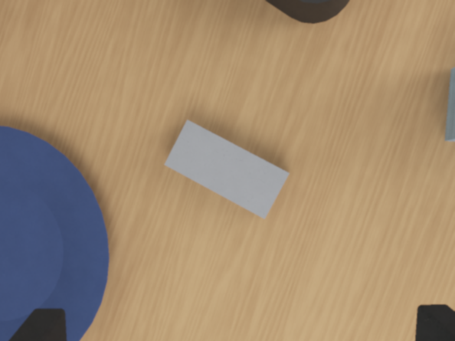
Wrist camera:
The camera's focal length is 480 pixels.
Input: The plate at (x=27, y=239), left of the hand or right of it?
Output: Left.
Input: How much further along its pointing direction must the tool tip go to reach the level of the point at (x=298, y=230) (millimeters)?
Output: 260 mm.
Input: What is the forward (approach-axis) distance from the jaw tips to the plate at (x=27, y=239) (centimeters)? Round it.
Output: 30 cm.
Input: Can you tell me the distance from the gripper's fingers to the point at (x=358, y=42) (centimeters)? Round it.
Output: 31 cm.
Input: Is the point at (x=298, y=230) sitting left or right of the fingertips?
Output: Right.
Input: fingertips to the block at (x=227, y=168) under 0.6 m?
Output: Yes.
